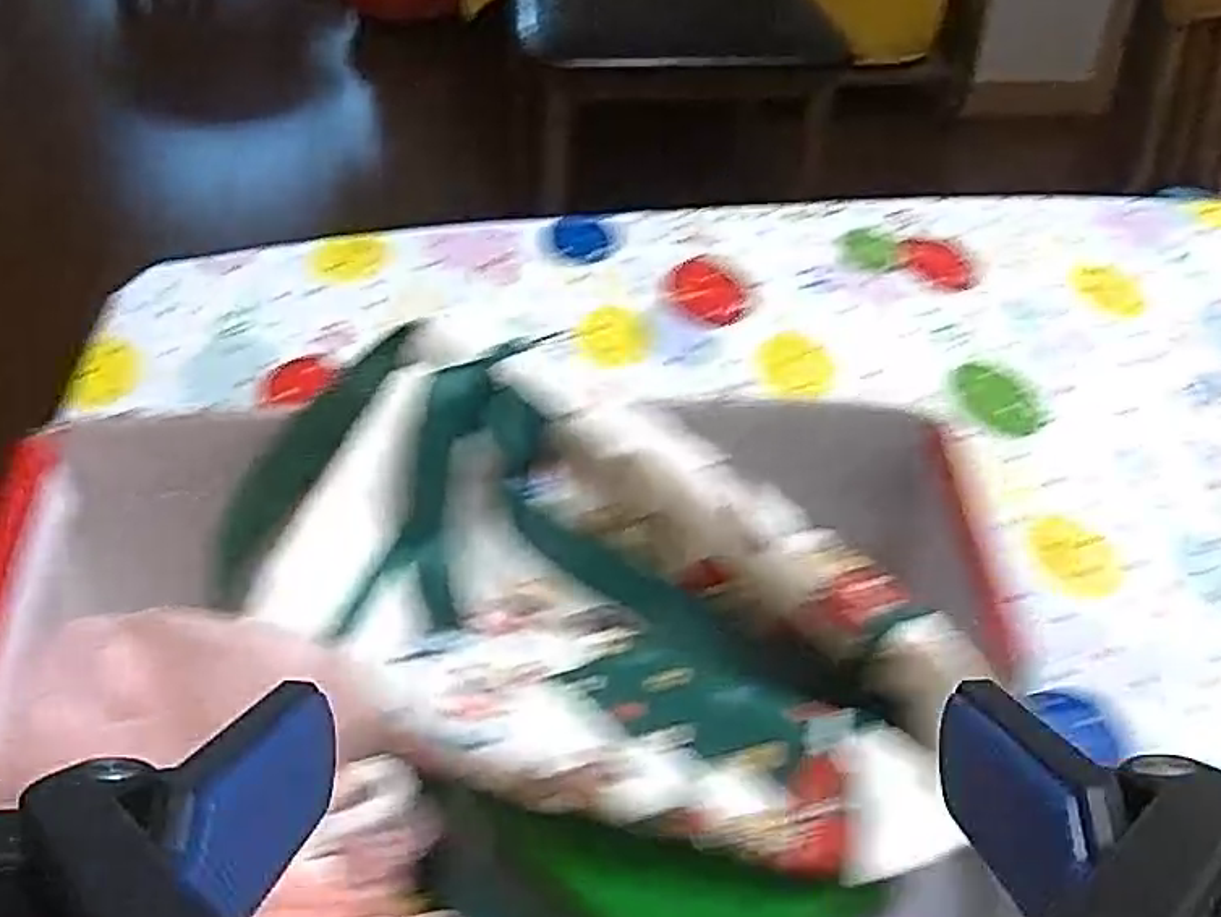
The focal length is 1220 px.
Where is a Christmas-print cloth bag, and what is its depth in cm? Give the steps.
Position in the image: (601, 622)
Opposite edges: (507, 799), (734, 472)
Span in pixels = √((734 - 507)² + (799 - 472)²) = 398 px
Physical span ≈ 9.7 cm
Distance from the camera = focal length × physical span / span in pixels = 1220 × 9.7 / 398 = 29.7 cm
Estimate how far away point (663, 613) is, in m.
0.30
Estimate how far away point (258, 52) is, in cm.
240.8
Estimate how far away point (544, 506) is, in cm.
31.5
